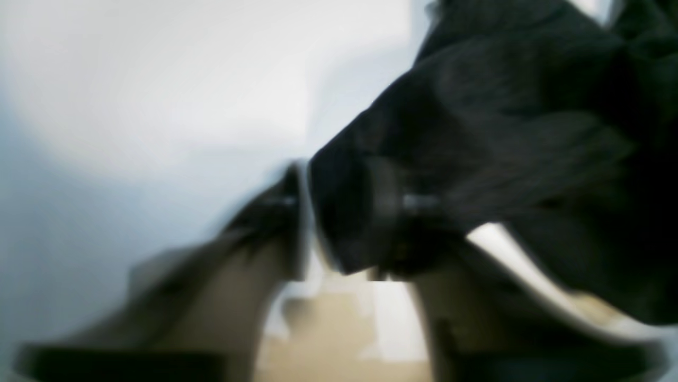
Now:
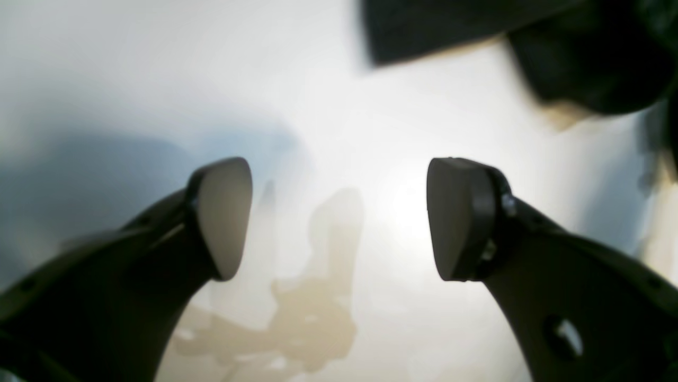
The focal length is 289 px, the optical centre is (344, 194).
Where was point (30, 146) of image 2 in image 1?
out of view
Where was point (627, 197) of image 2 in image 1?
out of view
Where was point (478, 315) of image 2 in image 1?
out of view
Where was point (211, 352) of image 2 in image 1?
out of view
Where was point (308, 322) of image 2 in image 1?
out of view
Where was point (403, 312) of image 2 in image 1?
out of view
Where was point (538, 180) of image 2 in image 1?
out of view
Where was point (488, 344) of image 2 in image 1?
out of view
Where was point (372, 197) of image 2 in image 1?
out of view
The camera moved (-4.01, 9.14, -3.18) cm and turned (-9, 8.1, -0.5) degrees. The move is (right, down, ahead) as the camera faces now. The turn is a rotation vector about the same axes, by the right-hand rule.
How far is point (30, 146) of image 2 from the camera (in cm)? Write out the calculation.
Same point in image 1: out of view, so can't triangulate
Depth ≈ 11.7 cm
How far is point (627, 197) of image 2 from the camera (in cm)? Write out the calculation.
Same point in image 1: out of view, so can't triangulate
Depth ≈ 21.5 cm
